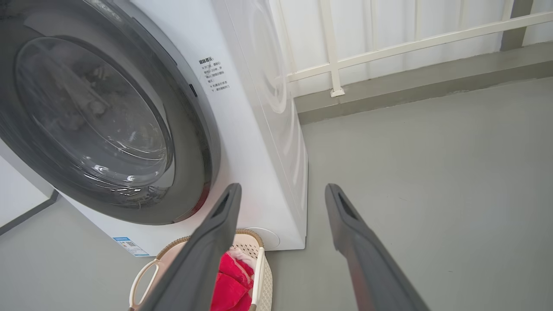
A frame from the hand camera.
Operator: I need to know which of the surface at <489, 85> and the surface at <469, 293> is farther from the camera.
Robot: surface at <489, 85>
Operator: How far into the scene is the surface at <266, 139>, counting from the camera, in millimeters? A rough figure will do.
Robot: 373
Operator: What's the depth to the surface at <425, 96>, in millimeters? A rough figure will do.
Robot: 934
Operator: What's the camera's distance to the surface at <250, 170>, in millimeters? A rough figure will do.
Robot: 398
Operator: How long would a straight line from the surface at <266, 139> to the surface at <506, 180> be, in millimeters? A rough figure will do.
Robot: 619
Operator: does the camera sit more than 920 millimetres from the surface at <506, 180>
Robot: no
